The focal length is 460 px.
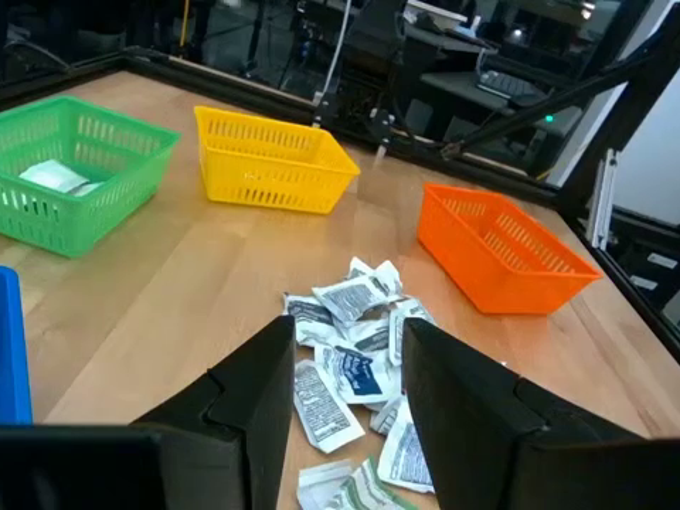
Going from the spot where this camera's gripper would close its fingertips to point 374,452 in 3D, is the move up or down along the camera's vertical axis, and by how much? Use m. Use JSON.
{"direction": "down", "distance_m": 0.085}

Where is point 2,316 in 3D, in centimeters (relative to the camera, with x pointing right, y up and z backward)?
(-15.3, -2.8, -19.3)

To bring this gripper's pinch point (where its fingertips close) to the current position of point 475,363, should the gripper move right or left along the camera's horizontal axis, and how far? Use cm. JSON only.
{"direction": "right", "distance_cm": 2.2}

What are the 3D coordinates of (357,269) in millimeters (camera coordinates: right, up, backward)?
(14, -13, -387)

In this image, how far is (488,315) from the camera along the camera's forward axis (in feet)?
1.361

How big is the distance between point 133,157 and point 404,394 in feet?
0.985

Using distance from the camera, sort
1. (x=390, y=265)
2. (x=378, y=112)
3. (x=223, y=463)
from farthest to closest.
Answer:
(x=378, y=112) > (x=390, y=265) > (x=223, y=463)

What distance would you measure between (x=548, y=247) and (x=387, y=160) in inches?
11.50

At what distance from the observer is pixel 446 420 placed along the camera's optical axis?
0.080 m

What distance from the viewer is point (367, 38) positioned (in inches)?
24.98

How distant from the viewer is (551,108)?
2.293ft

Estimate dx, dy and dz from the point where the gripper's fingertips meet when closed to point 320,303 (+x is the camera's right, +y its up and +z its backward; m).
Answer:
(-0.015, -0.016, -0.229)

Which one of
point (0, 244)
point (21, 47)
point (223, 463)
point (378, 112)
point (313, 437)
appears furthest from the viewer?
point (378, 112)

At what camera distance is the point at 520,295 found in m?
0.407

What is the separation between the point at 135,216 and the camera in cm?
36.0

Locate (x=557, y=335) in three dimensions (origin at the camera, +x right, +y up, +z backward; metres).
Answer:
(0.195, -0.072, -0.427)

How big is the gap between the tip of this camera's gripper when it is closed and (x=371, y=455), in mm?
160

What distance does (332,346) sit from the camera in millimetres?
294

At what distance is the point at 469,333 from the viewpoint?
0.381m

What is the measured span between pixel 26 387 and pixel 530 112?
71.7 centimetres

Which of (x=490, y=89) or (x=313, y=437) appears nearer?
(x=313, y=437)

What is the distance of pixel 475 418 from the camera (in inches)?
2.73

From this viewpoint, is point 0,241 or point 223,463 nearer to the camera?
point 223,463

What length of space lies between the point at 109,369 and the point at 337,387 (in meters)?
0.126

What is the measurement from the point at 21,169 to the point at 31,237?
9.4 cm

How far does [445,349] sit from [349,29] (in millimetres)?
647

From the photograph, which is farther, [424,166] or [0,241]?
[424,166]
